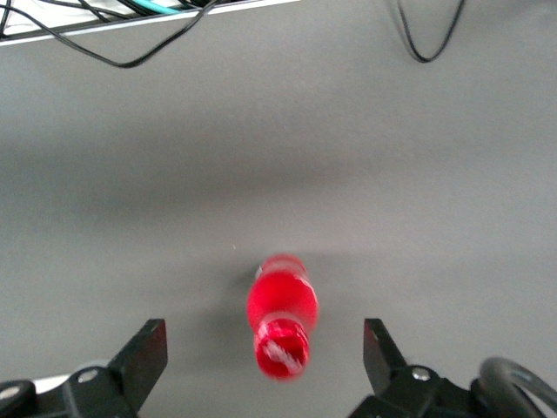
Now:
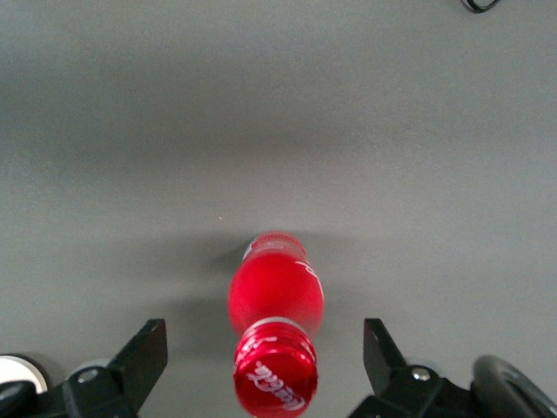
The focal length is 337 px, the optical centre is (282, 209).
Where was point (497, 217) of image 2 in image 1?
[464, 226]
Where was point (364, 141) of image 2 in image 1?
[346, 174]
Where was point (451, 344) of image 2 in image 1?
[438, 337]
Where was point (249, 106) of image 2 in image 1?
[250, 155]
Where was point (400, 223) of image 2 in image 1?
[383, 238]
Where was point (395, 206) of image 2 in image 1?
[377, 225]
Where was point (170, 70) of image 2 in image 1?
[184, 132]
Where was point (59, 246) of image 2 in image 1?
[105, 282]
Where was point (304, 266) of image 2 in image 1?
[301, 279]
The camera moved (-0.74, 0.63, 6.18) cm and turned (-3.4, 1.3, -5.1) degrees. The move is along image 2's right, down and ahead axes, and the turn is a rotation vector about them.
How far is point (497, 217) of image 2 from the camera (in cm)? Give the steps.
In image 1: (464, 226)
Lens distortion: small
With the camera's turn undone = (464, 226) rotated by (3.4, -1.3, 5.1) degrees = (452, 221)
Disparity in x = 452 − 497 = -45 px
Pixels from centre = 452 − 282 = 170 px
Depth = (focal length × move right − pixels from centre × move ahead) ÷ disparity = (337 × (-0.74) − 170 × 6.18) ÷ (-45) = (-249.38 − 1050.6) ÷ (-45) = -1299.98 ÷ (-45) = 28.9 cm
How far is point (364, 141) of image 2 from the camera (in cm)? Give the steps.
In image 1: (346, 174)
Lens distortion: small
With the camera's turn undone = (346, 174) rotated by (3.4, -1.3, 5.1) degrees = (342, 159)
Disparity in x = 342 − 364 = -22 px
Pixels from centre = 342 − 282 = 60 px
Depth = (focal length × move right − pixels from centre × move ahead) ÷ disparity = (337 × (-0.74) − 60 × 6.18) ÷ (-22) = (-249.38 − 370.8) ÷ (-22) = -620.18 ÷ (-22) = 28.2 cm
